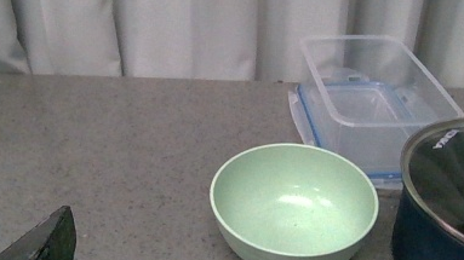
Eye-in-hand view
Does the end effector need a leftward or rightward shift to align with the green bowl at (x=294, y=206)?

Right

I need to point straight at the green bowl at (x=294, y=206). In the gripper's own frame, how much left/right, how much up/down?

Right by 0.057 metres, down by 0.234 metres

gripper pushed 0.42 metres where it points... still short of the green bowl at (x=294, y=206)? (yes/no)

No

